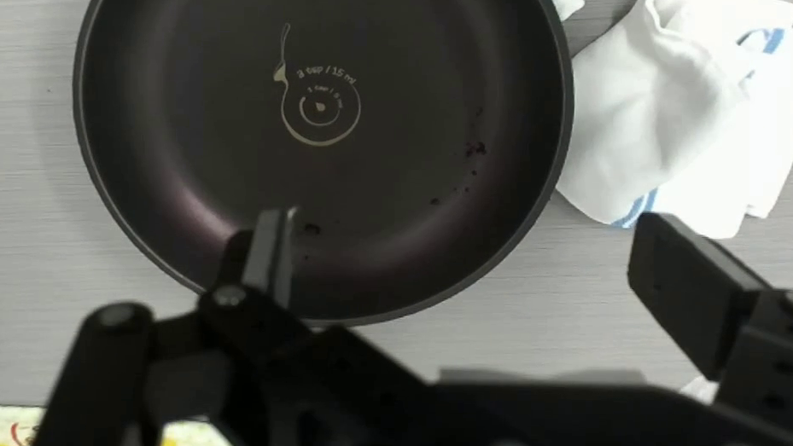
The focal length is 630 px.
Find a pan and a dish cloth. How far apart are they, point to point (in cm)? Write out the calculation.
Pan: at (323, 69), depth ≈ 43.9 cm
Dish cloth: at (698, 105), depth ≈ 43.0 cm
Difference in the image plane ≈ 25.9 cm
Depth difference = 43.9 - 43.0 = 0.9 cm
Straight-line distance = sqrt(difference in the image plane^2 + depth difference^2) = sqrt(25.9^2 + 0.9^2) = 25.9 cm
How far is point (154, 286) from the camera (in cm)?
52.6
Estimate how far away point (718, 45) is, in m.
0.421
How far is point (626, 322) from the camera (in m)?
0.519
